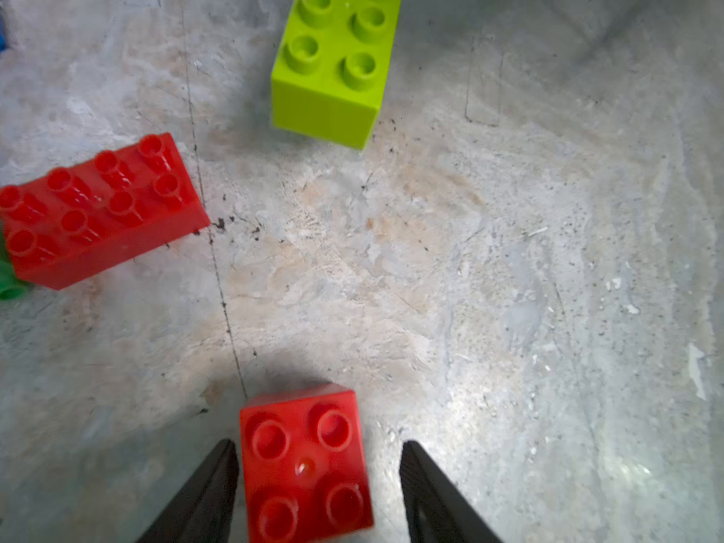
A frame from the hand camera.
What depth does the camera see the small red brick at 306,465 at, in centimetres? Reply in plain English.
=> The depth is 7.9 cm.
